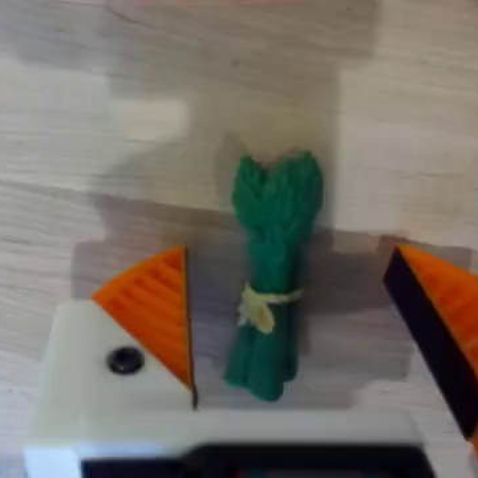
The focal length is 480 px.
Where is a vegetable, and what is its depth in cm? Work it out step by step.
Location: (274, 271)
Edge pixels: (268, 401), (279, 160)
Size in the image = sqrt((279 - 268)**2 + (401 - 160)**2) = 241 px
Actual size ~ 9.7 cm
Depth = focal length * actual size / size in the image = 480 * 9.7 / 241 = 19.3 cm
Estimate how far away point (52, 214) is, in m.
0.20
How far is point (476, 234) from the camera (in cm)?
20.3
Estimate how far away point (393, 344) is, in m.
0.22
